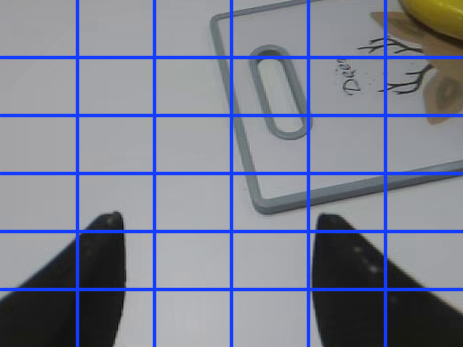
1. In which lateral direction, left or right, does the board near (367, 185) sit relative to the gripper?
Right.
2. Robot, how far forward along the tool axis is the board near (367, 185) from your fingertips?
About 9.5 inches.
